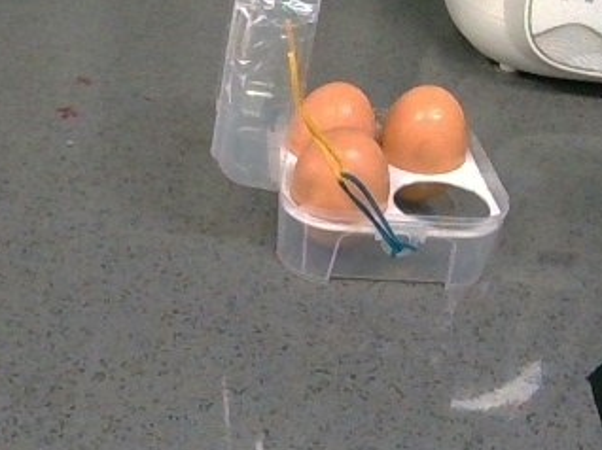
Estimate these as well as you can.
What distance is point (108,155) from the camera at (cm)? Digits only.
40.9
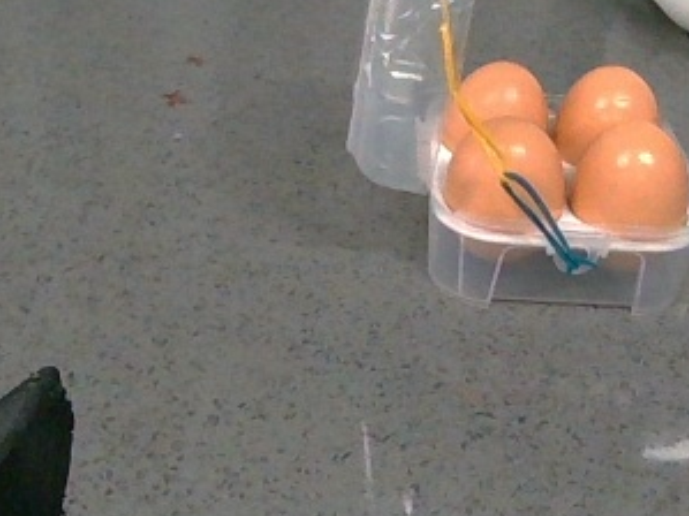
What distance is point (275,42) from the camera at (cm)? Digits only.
52.6
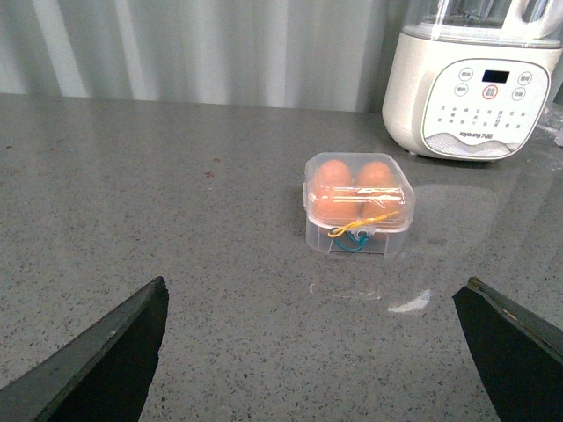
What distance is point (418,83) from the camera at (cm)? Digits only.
48.0
